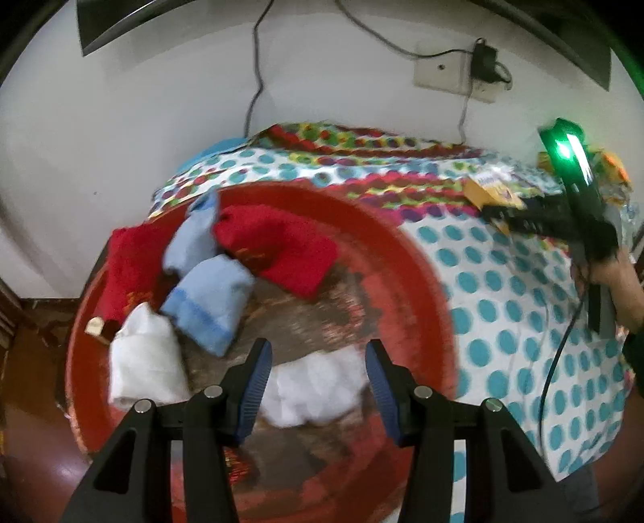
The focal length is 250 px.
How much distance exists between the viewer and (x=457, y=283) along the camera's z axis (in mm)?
202

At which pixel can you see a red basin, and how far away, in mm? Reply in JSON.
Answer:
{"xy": [423, 282], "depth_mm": 168}

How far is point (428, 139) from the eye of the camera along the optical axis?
1.223 feet

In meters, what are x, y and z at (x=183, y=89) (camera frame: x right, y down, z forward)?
(-0.226, -0.318, 0.280)

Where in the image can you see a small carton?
[97, 327]

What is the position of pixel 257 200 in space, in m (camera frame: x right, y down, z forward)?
(-0.065, -0.084, 0.252)

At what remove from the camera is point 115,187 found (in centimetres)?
41.1

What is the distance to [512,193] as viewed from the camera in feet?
0.79

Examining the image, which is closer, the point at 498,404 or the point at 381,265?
the point at 498,404

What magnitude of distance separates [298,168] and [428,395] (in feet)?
1.04

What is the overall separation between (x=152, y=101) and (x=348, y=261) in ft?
1.46

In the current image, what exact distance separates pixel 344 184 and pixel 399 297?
169 mm

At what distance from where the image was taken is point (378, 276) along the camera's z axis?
0.687 feet

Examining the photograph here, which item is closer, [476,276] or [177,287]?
[177,287]

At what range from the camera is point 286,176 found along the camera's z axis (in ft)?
0.98

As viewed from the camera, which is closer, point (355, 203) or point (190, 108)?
point (355, 203)

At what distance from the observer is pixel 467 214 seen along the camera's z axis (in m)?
0.26

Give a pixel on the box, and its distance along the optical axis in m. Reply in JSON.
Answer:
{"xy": [489, 193], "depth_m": 0.238}

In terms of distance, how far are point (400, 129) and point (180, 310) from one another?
42.9 centimetres

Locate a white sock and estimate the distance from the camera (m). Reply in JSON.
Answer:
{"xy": [314, 390], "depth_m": 0.121}

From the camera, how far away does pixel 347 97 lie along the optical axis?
1.052ft
